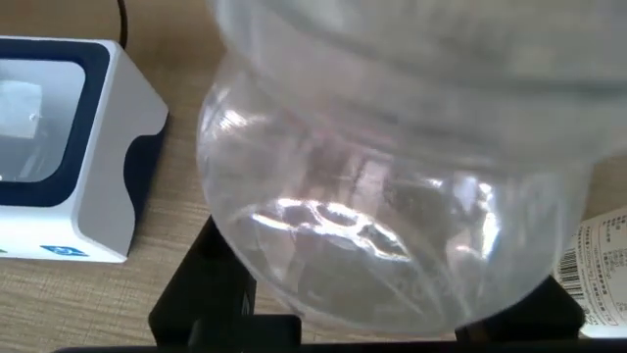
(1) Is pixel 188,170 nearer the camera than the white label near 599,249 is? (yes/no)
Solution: No
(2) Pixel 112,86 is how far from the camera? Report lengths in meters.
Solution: 0.168 meters
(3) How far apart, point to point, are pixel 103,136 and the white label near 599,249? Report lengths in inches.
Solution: 9.9 inches
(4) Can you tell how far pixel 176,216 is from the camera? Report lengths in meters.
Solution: 0.205 meters
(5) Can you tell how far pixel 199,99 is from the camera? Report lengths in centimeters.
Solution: 24.5 centimeters
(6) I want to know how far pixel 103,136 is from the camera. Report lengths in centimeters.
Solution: 16.3 centimeters
